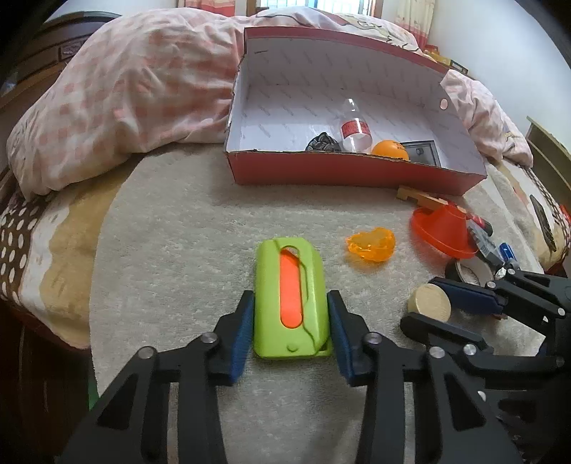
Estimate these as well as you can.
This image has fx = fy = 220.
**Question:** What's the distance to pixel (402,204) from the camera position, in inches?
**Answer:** I'd estimate 7.3 inches.

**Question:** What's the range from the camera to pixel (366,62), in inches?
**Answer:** Roughly 7.8 inches from the viewpoint.

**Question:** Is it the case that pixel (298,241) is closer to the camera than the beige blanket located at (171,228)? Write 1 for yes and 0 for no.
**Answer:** 1

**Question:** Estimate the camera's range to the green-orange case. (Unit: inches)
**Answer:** 4.3 inches from the camera.

